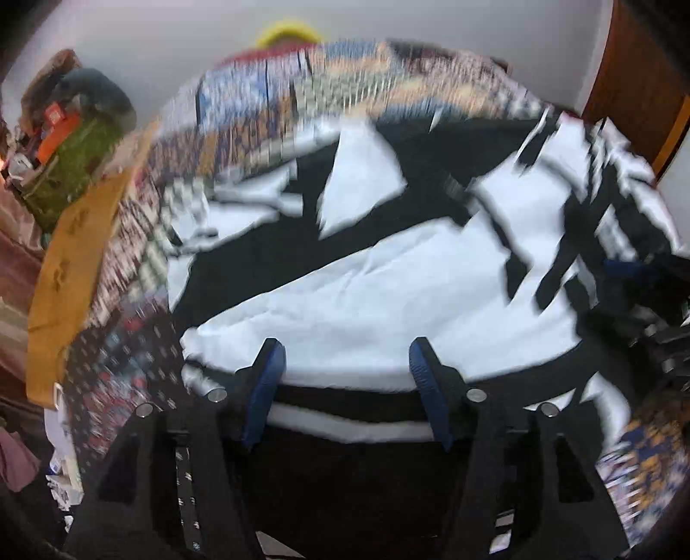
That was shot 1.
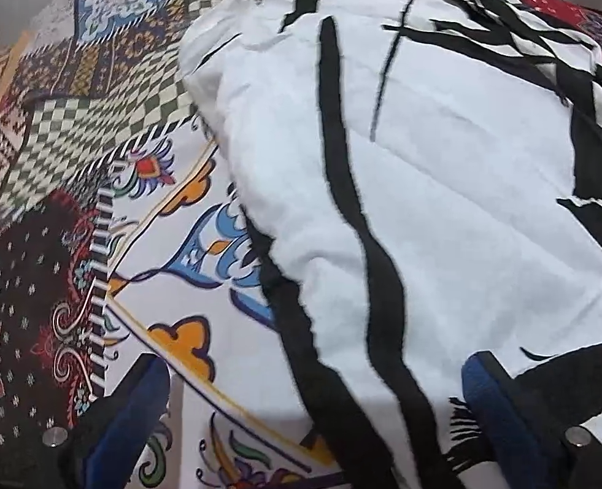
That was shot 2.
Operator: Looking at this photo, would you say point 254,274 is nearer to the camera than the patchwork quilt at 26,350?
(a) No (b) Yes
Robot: b
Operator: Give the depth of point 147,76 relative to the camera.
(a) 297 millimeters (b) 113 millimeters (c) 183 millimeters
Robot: a
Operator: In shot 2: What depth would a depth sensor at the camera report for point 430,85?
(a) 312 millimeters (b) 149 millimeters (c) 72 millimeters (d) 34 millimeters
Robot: b
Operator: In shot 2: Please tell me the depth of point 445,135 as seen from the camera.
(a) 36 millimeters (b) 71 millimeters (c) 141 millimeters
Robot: c
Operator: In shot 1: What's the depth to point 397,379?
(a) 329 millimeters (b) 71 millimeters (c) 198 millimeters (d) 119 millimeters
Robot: d
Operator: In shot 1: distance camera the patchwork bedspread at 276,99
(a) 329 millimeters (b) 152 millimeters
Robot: a
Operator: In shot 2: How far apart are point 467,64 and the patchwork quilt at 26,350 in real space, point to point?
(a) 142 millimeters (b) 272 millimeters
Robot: b
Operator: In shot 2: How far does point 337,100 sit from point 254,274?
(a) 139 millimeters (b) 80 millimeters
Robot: b
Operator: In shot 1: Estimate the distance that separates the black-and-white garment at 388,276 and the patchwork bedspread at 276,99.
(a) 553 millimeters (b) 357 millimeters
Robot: b
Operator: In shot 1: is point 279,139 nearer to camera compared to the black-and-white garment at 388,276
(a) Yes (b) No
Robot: b
